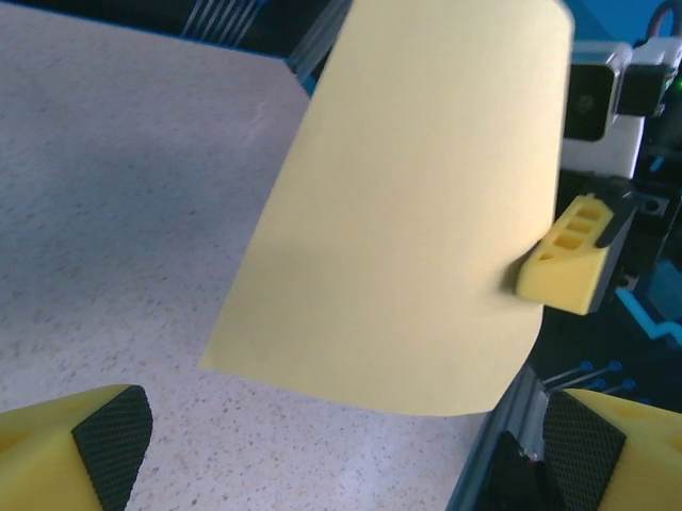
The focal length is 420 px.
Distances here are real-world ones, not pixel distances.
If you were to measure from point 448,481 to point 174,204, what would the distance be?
1.426ft

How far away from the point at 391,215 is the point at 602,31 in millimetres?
666

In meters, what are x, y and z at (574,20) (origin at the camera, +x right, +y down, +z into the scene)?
(0.352, -0.352, 0.617)

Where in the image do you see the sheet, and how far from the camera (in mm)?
(416, 213), 151 mm

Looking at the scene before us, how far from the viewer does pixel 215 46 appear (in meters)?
0.69

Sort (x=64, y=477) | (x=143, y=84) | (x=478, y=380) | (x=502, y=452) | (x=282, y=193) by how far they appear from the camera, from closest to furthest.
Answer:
(x=64, y=477)
(x=282, y=193)
(x=478, y=380)
(x=143, y=84)
(x=502, y=452)

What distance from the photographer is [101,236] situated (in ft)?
1.18

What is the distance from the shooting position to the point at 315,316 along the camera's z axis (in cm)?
15.9

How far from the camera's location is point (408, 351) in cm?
18.0

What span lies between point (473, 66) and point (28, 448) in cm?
14.8

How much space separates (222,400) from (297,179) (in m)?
0.28

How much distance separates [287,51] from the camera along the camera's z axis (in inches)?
32.17

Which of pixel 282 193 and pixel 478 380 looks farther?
pixel 478 380

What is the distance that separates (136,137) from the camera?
44.5 centimetres

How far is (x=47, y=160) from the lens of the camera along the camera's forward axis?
14.28 inches

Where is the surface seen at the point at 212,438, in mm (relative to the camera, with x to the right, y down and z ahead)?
(-103, 146, 329)

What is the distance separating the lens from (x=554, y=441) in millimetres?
88

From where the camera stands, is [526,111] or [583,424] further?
[526,111]
